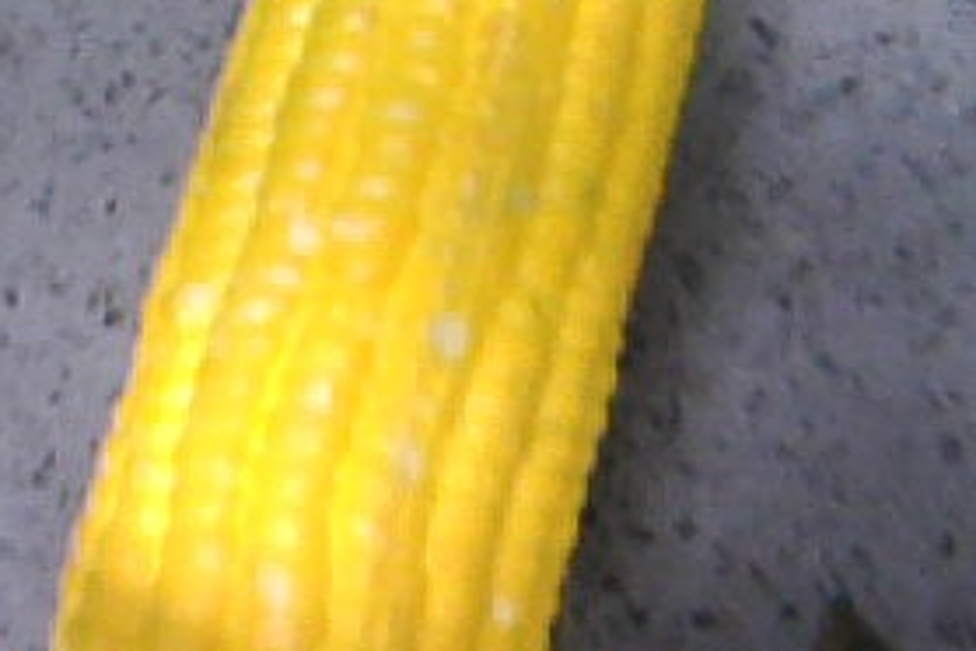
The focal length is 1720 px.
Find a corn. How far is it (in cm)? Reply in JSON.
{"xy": [313, 593], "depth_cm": 16.2}
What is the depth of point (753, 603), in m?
0.21
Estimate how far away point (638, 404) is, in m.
0.21
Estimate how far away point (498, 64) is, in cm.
17.1
